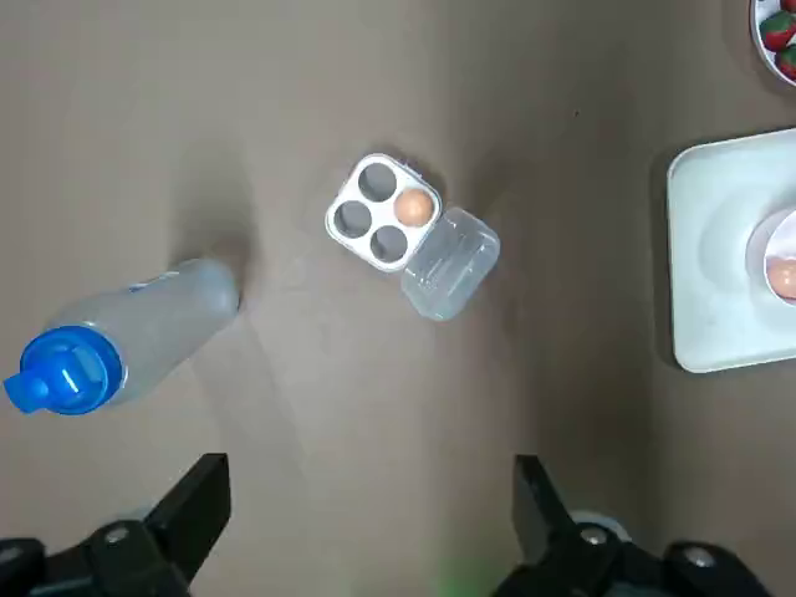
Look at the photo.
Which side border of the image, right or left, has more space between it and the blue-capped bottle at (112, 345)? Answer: Right.
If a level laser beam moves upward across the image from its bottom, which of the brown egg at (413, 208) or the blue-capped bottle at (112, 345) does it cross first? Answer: The blue-capped bottle.
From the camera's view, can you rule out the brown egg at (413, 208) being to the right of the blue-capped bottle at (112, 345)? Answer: No.
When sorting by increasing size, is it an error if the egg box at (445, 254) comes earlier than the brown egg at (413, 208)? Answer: Yes.
